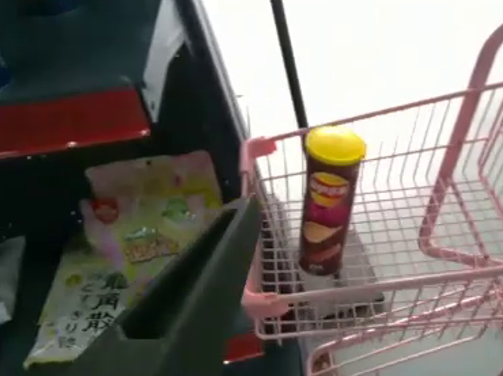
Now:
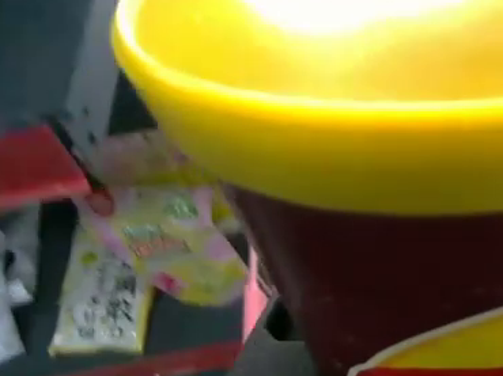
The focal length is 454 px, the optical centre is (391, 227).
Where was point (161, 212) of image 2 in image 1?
[159, 216]
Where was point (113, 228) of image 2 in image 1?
[113, 235]
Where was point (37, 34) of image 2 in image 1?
[114, 52]
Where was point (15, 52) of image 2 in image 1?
[100, 60]
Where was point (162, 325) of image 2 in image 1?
hidden
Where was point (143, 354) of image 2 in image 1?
hidden
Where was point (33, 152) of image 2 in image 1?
[119, 106]
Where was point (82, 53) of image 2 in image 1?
[147, 60]
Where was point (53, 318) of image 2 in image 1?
[32, 335]
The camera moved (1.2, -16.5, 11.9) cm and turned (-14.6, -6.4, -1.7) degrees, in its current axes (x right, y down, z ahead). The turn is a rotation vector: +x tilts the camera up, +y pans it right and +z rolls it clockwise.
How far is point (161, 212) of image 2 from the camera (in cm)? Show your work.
Same point in image 1: (159, 216)
Lens distortion: small
Corrected for the turn = (159, 216) rotated by (14.6, 6.4, 1.7) degrees = (214, 94)
Disparity in y = 94 − 212 = -118 px
Pixels from centre = 94 − 227 = -133 px
Depth = (focal length × move down − pixels from centre × move ahead) / disparity = (454 × (-16.5) − (-133) × 11.9) / (-118) = (-7491 − (-1582.7)) / (-118) = -5908.3 / (-118) = 50.1 cm
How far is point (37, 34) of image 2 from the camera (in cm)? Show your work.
Same point in image 1: (114, 52)
Lens distortion: small
Corrected for the turn = (114, 52) rotated by (14.6, 6.4, 1.7) degrees = (153, -90)
Disparity in y = -90 − 34 = -124 px
Pixels from centre = -90 − 227 = -317 px
Depth = (focal length × move down − pixels from centre × move ahead) / disparity = (454 × (-16.5) − (-317) × 11.9) / (-124) = (-7491 − (-3772.3)) / (-124) = -3718.7 / (-124) = 30.0 cm
